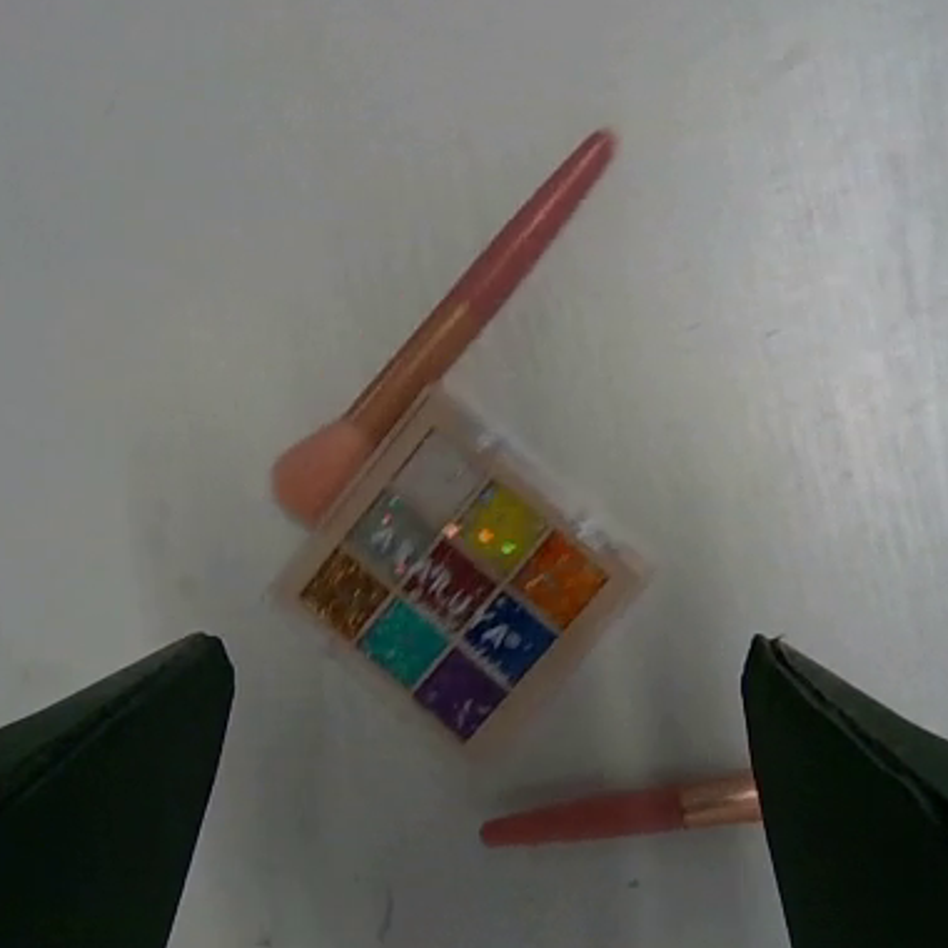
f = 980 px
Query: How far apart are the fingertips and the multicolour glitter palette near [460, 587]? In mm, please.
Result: approx 93 mm
